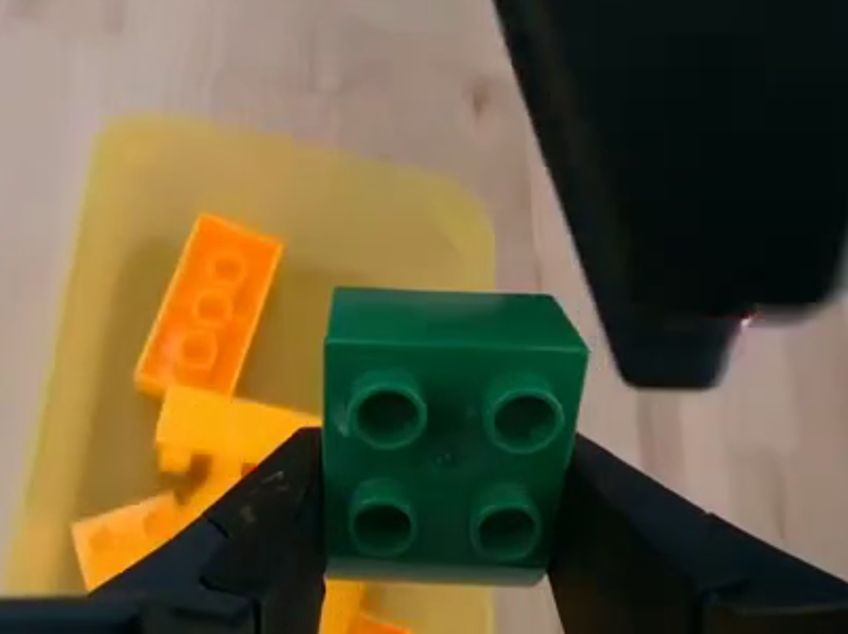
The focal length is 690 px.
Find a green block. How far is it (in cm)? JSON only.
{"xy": [455, 364], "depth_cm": 8.2}
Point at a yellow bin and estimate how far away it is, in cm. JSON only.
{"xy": [381, 227], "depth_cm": 24.4}
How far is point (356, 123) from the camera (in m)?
0.296
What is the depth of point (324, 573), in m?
0.093
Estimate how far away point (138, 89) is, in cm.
27.0
